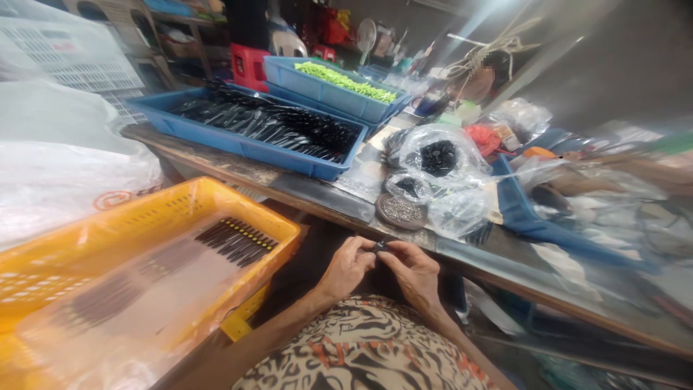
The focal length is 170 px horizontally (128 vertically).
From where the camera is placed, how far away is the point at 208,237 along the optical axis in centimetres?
57.3

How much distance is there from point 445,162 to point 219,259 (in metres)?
0.78

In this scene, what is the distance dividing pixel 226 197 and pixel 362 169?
0.38 meters

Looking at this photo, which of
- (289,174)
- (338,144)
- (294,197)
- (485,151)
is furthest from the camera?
(485,151)

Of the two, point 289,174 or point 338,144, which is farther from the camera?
point 338,144

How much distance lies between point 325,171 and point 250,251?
45.8 cm

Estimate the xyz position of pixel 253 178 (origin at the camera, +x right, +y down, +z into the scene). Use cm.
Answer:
(-17.7, -4.6, 34.2)

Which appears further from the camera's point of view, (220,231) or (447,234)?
(220,231)

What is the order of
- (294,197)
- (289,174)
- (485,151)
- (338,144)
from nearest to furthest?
1. (294,197)
2. (289,174)
3. (338,144)
4. (485,151)

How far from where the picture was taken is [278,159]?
354 mm

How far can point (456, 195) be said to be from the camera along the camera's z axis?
35.4cm

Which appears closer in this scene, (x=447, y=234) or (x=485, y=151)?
(x=447, y=234)

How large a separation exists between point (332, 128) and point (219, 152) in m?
0.27

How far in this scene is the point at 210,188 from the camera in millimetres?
486

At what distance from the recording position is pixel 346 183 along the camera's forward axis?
0.40m

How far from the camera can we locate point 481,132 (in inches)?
32.02

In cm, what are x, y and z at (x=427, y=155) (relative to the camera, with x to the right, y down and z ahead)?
(24.8, -15.5, 49.4)

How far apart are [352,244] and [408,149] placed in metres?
0.32

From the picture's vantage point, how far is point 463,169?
44.3cm

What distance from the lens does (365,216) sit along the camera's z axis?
13.05 inches

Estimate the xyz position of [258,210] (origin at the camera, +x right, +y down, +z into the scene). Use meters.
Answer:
(-0.218, 0.051, 0.447)

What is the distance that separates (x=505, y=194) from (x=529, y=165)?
110mm

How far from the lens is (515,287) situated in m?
0.33
